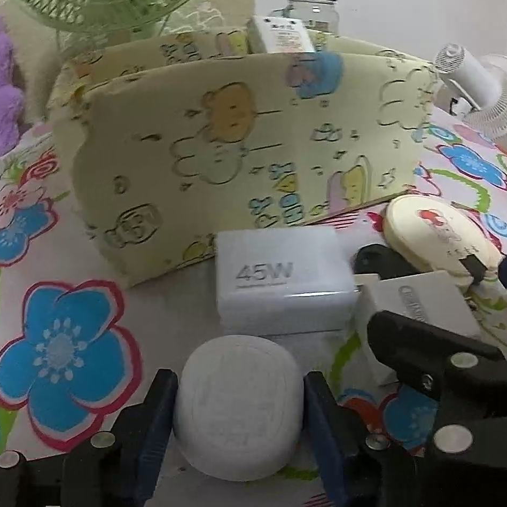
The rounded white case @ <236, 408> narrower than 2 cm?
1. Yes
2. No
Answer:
2
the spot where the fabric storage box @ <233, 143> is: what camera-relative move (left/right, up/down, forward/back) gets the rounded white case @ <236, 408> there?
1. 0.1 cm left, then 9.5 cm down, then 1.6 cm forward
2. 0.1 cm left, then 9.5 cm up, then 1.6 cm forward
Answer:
2
